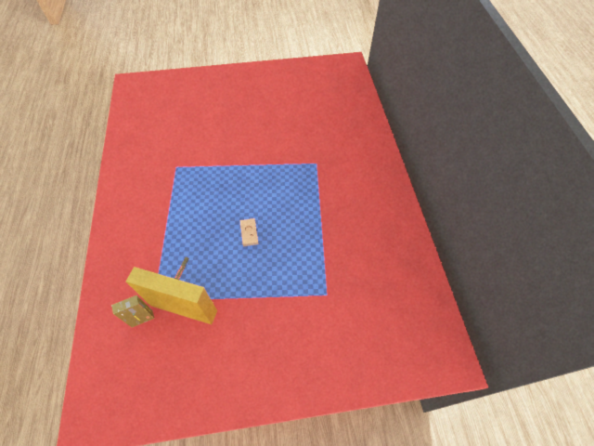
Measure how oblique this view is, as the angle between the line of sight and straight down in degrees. 31
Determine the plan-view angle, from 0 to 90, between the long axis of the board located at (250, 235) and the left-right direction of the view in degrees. 80
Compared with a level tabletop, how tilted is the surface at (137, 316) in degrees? 90
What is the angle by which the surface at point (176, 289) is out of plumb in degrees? 90
